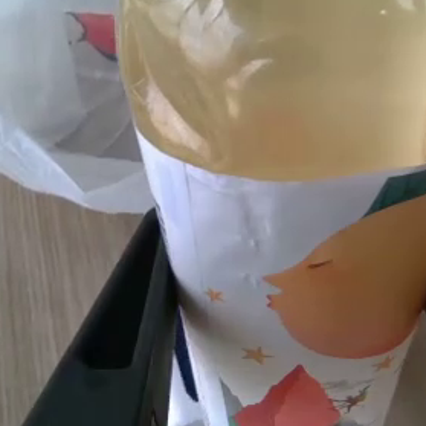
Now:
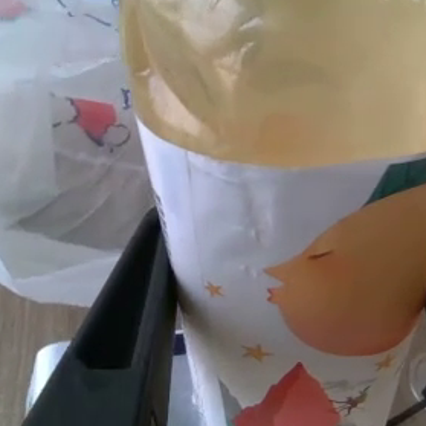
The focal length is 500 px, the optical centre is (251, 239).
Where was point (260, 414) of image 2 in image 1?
moved
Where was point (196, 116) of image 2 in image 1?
moved
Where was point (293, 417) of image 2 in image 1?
moved
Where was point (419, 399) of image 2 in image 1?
out of view
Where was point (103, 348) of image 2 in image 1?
on the gripper
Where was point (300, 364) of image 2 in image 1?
moved
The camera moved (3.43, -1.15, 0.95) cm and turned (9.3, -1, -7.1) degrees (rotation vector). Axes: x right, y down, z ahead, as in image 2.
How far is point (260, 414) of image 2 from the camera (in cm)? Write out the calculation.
Match in image 1: it moved, so can't triangulate
Depth ≈ 12.5 cm
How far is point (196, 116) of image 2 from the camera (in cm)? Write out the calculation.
Match in image 1: it moved, so can't triangulate
Depth ≈ 8.0 cm
